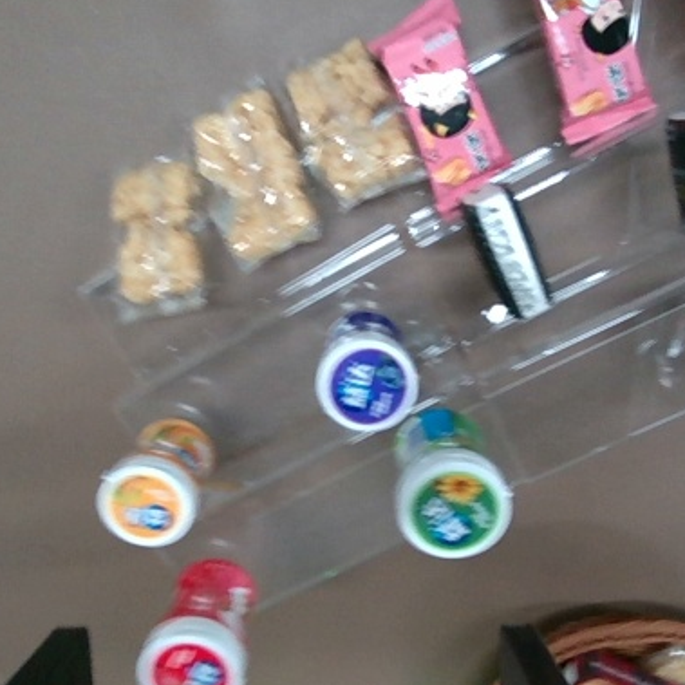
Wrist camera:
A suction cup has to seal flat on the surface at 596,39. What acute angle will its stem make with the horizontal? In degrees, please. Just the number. 88
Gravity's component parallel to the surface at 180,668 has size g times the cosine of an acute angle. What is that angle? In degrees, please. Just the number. 86
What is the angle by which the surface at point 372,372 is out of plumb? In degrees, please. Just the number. 88
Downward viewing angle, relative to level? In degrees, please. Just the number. 76
